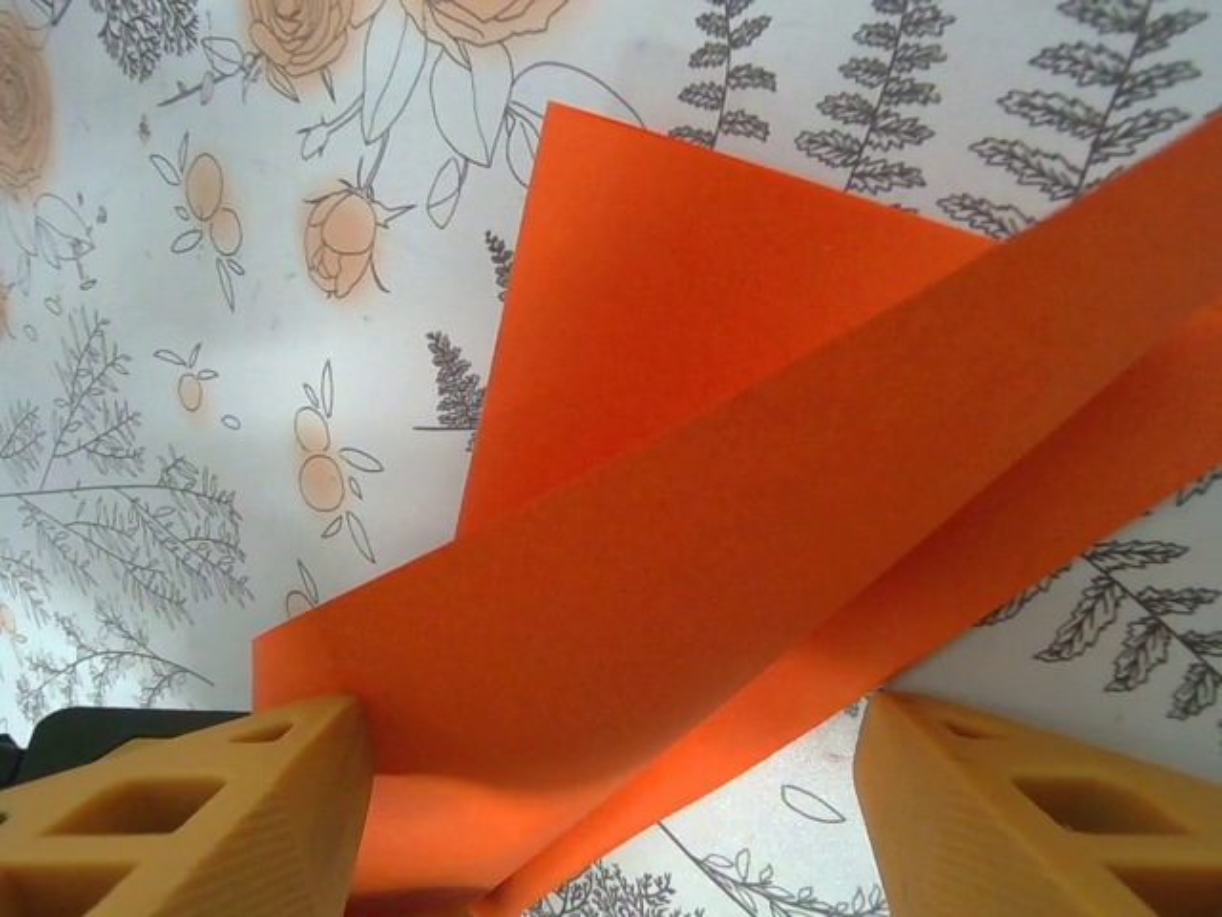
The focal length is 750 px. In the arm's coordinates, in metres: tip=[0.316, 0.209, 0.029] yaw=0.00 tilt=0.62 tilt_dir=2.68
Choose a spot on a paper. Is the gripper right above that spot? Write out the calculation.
Paper: at (940, 390)
Where the gripper would land: (617, 731)
Gap right in the picture ~ 0.034 m
Gap up in the picture ~ 0.044 m
Picture right, in the arm's axes = (cos(yaw), sin(yaw)) = (cos(0.00), sin(0.00)) = (1.000, 0.000)
Picture up, in the arm's axes = (-sin(yaw), cos(yaw)) = (0.000, 1.000)
Move = gap right * picture right + gap up * picture up = 0.034 * (1.000, 0.000) + 0.044 * (0.000, 1.000) = (0.034, 0.044) m
New position = tip + move = (0.316, 0.209) + (0.034, 0.044) = (0.350, 0.253) m
Distance to move = sqrt(0.034**2 + 0.044**2) = 0.056 m
Lined up (within 0.02 m)? 0.056 >= 0.02, so no
